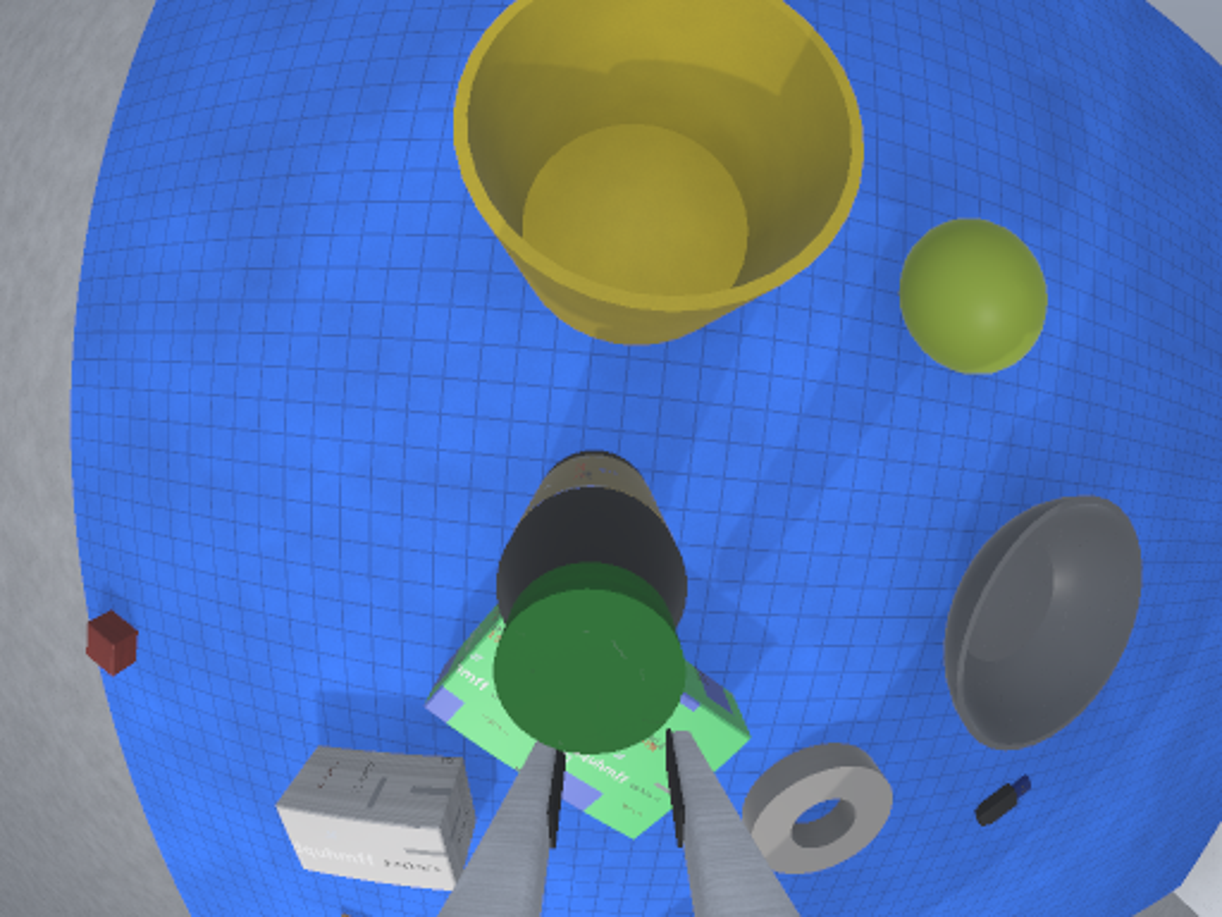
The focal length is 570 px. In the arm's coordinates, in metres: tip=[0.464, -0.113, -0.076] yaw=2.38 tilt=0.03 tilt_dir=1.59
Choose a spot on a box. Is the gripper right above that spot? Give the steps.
Box: at (380, 817)
Going straight down, the gripper lands at: (613, 719)
Offset right in the picture ≈ -0.090 m
Offset up in the picture ≈ -0.045 m
Picture right, in the arm's axes = (cos(yaw), sin(yaw)) = (cos(2.38), sin(2.38)) = (-0.724, 0.690)
Picture up, in the arm's axes = (-sin(yaw), cos(yaw)) = (-0.690, -0.724)
Move = offset right · picture right + offset up · picture up = -0.090 · (-0.724, 0.690) + (-0.045) · (-0.690, -0.724) = (0.096, -0.030) m
Goal = tip + move = (0.464, -0.113) + (0.096, -0.030) = (0.560, -0.143) m
Length of the move = √(0.096² + (-0.030)²) = 0.101 m
Lined up (within 0.02 m)? 0.101 ≥ 0.02, so no
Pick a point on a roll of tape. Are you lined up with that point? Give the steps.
Roll of tape: at (807, 786)
Going straight down, the gripper lands at: (613, 719)
Offset right in the picture ≈ 0.082 m
Offset up in the picture ≈ -0.054 m
Picture right, in the arm's axes = (cos(yaw), sin(yaw)) = (cos(2.38), sin(2.38)) = (-0.724, 0.690)
Picture up, in the arm's axes = (-sin(yaw), cos(yaw)) = (-0.690, -0.724)
Move = offset right · picture right + offset up · picture up = 0.082 · (-0.724, 0.690) + (-0.054) · (-0.690, -0.724) = (-0.022, 0.096) m
Goal = tip + move = (0.464, -0.113) + (-0.022, 0.096) = (0.442, -0.017) m
Length of the move = √((-0.022)² + 0.096²) = 0.098 m
Lined up (within 0.02 m)? 0.098 ≥ 0.02, so no
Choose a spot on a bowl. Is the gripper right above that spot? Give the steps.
Bowl: at (1041, 619)
Going straight down, the gripper lands at: (613, 719)
Offset right in the picture ≈ 0.210 m
Offset up in the picture ≈ 0.004 m
Picture right, in the arm's axes = (cos(yaw), sin(yaw)) = (cos(2.38), sin(2.38)) = (-0.724, 0.690)
Picture up, in the arm's axes = (-sin(yaw), cos(yaw)) = (-0.690, -0.724)
Move = offset right · picture right + offset up · picture up = 0.210 · (-0.724, 0.690) + 0.004 · (-0.690, -0.724) = (-0.155, 0.142) m
Goal = tip + move = (0.464, -0.113) + (-0.155, 0.142) = (0.309, 0.029) m
Length of the move = √((-0.155)² + 0.142²) = 0.210 m
Lined up (within 0.02 m)? 0.210 ≥ 0.02, so no
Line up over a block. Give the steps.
Block: at (110, 643)
Going straight down, the gripper lands at: (613, 719)
Offset right in the picture ≈ -0.243 m
Offset up in the picture ≈ 0.003 m
Picture right, in the arm's axes = (cos(yaw), sin(yaw)) = (cos(2.38), sin(2.38)) = (-0.724, 0.690)
Picture up, in the arm's axes = (-sin(yaw), cos(yaw)) = (-0.690, -0.724)
Move = offset right · picture right + offset up · picture up = -0.243 · (-0.724, 0.690) + 0.003 · (-0.690, -0.724) = (0.174, -0.170) m
Goal = tip + move = (0.464, -0.113) + (0.174, -0.170) = (0.638, -0.283) m
Length of the move = √(0.174² + (-0.170)²) = 0.243 m
Lined up to begin with (within 0.02 m)? 0.243 ≥ 0.02, so no
